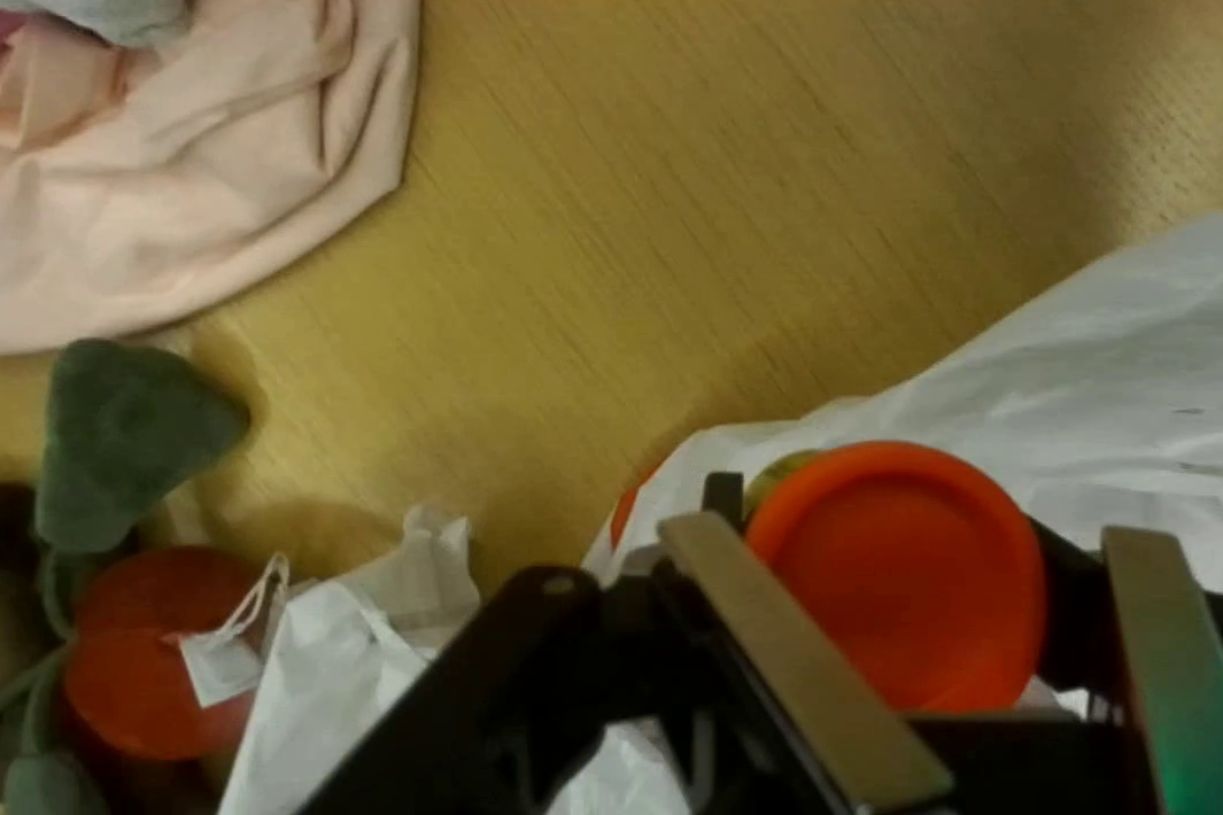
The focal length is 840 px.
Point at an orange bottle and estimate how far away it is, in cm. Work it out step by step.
Position in the image: (903, 574)
Opposite edges: (817, 451), (1024, 687)
Apparent size = √((1024 - 817)² + (687 - 451)²) = 314 px
Actual size ≈ 4.7 cm
Distance = focal length · actual size / apparent size = 840 · 4.7 / 314 = 12.6 cm
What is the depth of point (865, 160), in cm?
28.6
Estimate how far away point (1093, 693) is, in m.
0.109
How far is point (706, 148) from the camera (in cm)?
29.4
